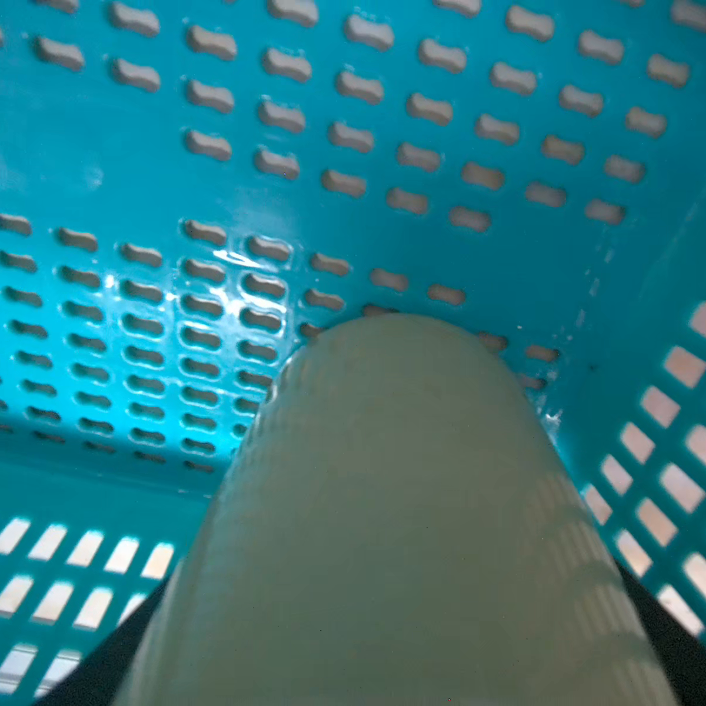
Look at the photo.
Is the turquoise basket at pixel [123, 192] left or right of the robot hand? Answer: Left.
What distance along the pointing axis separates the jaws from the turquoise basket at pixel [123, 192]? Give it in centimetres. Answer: 3.7 centimetres.
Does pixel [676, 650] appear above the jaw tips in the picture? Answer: No.
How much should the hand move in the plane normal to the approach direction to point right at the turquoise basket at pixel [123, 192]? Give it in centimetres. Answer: 6.4 centimetres left, 7.7 centimetres up.
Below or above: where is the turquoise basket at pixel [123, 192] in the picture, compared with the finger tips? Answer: Above.
